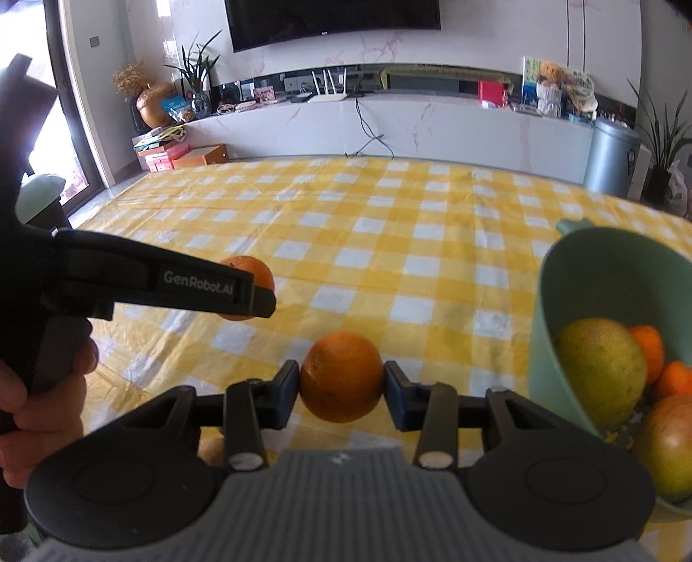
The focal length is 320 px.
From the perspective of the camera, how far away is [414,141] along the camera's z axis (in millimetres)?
1498

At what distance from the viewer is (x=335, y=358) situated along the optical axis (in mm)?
125

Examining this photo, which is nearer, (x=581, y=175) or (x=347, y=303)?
(x=347, y=303)

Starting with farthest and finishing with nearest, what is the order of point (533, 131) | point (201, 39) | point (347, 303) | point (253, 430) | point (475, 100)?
point (201, 39) > point (475, 100) > point (533, 131) > point (347, 303) > point (253, 430)

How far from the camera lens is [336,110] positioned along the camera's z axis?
1.503 metres

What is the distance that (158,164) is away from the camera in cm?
187.6

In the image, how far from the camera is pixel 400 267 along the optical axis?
0.280 metres

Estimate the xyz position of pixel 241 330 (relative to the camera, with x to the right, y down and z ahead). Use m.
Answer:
(-0.079, 0.031, 0.244)

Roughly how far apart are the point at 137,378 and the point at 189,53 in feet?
7.791

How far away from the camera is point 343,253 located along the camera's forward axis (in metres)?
0.304

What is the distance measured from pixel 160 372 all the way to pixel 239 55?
2.170 metres

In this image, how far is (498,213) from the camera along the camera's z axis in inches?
13.22

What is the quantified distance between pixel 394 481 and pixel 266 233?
325mm

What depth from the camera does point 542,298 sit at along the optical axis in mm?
131

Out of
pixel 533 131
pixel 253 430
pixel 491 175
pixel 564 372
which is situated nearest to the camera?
pixel 253 430

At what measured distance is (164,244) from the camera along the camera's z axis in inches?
14.07

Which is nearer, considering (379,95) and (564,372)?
(564,372)

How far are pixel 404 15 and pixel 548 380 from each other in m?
1.774

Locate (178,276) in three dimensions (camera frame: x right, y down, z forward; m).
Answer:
(-0.052, -0.005, 0.093)

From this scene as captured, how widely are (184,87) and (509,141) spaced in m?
2.169

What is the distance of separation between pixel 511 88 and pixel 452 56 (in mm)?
362

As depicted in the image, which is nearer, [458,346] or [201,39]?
[458,346]

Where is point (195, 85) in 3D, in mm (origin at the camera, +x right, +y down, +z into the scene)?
(-1011, -1406, 1720)
